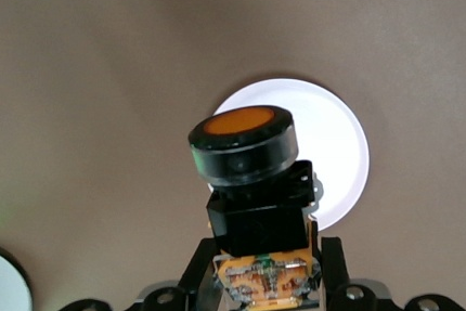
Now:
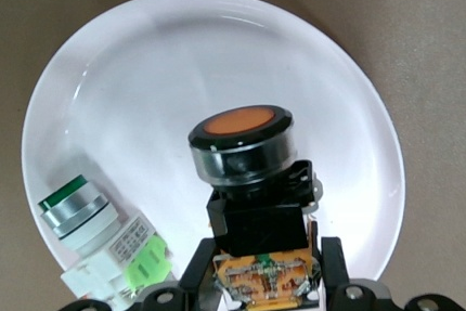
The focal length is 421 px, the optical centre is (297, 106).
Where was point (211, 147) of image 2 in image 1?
moved
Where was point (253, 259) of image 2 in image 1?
moved
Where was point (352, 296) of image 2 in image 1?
on the gripper
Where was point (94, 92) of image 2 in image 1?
hidden
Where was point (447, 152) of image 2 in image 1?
[383, 120]
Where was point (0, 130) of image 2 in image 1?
[185, 161]
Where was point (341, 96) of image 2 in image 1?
[331, 108]
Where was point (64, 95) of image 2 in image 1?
hidden
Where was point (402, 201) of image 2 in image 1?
[367, 145]
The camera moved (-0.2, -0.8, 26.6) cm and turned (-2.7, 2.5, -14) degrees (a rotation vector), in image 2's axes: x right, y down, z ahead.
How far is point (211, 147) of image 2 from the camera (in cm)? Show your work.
Same point in image 1: it moved, so can't triangulate
Depth by eye ≈ 12.8 cm
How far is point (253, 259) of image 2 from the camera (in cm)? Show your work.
Same point in image 1: it moved, so can't triangulate
Depth by eye ≈ 13.8 cm
